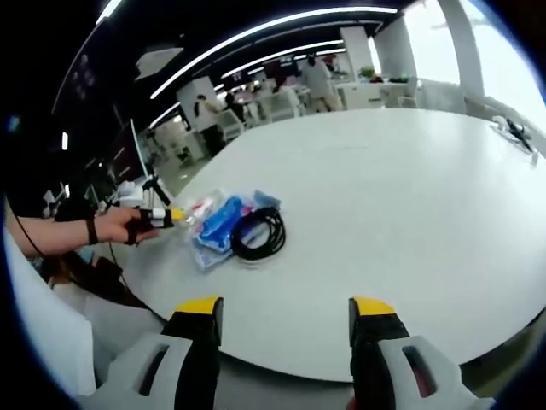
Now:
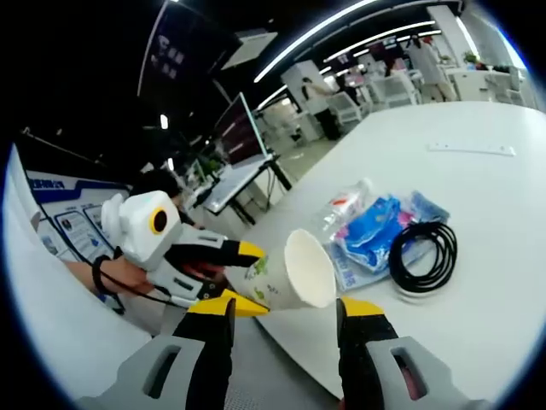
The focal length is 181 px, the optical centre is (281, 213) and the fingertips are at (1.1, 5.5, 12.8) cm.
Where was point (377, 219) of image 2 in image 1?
[224, 213]
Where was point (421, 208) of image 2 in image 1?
[258, 200]
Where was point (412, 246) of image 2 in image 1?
[251, 228]
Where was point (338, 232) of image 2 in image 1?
[196, 229]
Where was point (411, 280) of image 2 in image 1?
[251, 252]
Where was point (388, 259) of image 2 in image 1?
[231, 240]
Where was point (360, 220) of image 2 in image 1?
[212, 217]
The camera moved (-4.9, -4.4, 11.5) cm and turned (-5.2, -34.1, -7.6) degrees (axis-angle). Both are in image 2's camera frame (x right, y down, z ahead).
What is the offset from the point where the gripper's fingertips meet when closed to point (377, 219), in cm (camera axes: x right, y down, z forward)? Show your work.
Match in image 1: (224, 213)
Lens distortion: too large to triangulate
Estimated depth ≈ 27.5 cm
Right of the camera ≈ 16.2 cm
Down from the camera ≈ 1.0 cm
From the fingertips = (right, down, depth) − fingertips = (16.2, 1.0, 27.5) − (1.1, 5.5, 12.8) = (15.1, -4.5, 14.7) cm
If I closed now, would that point be between the fingertips? no
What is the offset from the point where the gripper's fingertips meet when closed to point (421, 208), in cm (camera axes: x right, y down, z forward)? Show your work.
Match in image 1: (258, 200)
Lens distortion: too large to triangulate
Estimated depth ≈ 24.4 cm
Right of the camera ≈ 24.0 cm
Down from the camera ≈ -0.7 cm
From the fingertips = (right, down, depth) − fingertips = (24.0, -0.7, 24.4) − (1.1, 5.5, 12.8) = (22.9, -6.2, 11.6) cm
If I closed now, would that point be between the fingertips? no
